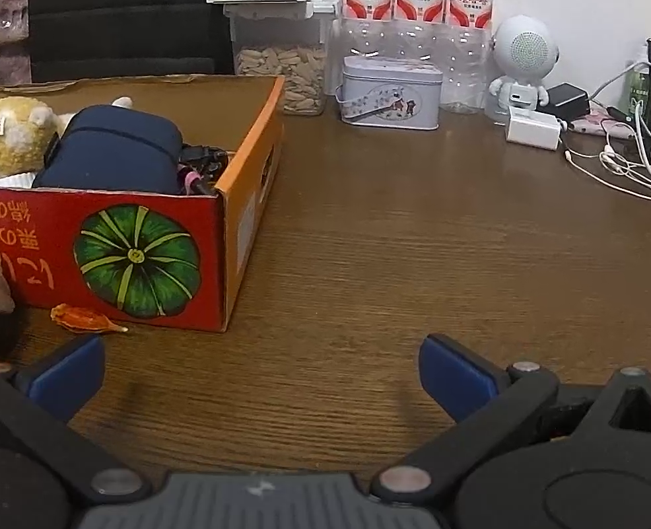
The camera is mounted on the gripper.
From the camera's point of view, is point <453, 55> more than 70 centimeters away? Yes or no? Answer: no
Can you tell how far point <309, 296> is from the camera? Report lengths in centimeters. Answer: Somewhere near 25.2 centimeters.
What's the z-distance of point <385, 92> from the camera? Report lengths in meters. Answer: The depth is 0.480 meters.
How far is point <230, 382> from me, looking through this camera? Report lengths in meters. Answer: Point <230, 382> sits about 0.199 meters away.
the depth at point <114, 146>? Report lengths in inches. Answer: Close to 9.0 inches.
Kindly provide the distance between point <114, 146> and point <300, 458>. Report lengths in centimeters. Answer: 17.3 centimeters or so.
